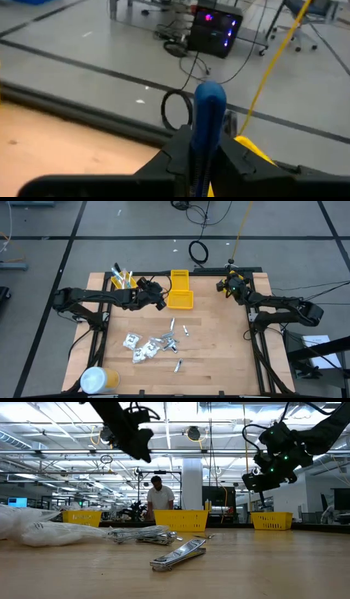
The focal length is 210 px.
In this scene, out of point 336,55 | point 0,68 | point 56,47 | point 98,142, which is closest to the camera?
point 98,142

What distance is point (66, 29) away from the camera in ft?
6.932

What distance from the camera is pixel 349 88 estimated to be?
2.240 meters

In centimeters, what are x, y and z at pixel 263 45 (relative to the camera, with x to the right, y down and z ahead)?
(107.6, -64.9, 247.4)

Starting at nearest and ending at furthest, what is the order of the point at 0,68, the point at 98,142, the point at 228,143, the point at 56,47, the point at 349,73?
the point at 228,143 < the point at 98,142 < the point at 0,68 < the point at 56,47 < the point at 349,73

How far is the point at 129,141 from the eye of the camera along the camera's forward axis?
0.257 metres

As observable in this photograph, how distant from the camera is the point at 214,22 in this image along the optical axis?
6.885ft

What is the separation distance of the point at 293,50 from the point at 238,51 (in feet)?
3.036

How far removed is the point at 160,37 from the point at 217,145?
2397 mm

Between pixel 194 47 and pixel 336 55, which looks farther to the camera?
pixel 336 55

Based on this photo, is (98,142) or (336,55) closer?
(98,142)

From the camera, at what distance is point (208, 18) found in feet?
6.855

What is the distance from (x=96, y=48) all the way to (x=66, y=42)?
294mm

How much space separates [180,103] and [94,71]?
30.18 inches

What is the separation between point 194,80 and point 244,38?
109.5 centimetres

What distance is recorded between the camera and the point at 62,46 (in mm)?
1872

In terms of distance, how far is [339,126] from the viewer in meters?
1.707

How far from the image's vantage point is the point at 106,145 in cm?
24.8

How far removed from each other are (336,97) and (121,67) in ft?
7.008

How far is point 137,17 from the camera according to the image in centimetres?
267.4

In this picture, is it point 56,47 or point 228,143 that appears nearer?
point 228,143

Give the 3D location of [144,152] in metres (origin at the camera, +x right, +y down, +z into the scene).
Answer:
(-0.037, 0.066, 0.250)

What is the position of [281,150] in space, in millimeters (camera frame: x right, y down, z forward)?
(728, 356, 1394)
